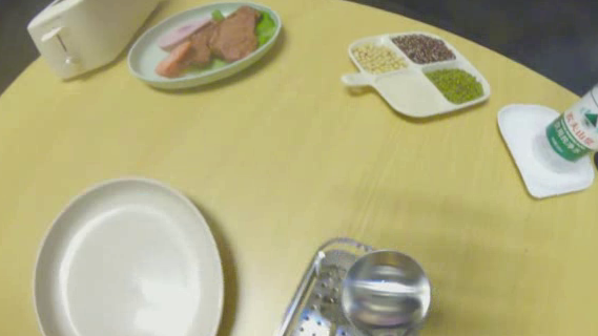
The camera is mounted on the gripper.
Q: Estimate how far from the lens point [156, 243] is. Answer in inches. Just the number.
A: 11.9
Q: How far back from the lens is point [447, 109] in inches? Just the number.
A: 14.6
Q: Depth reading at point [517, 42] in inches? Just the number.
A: 18.6
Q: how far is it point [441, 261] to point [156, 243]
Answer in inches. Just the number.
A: 10.7
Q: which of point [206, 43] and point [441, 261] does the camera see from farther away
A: point [206, 43]
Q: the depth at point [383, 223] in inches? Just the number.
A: 12.2
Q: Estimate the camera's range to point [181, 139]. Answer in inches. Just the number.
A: 14.8
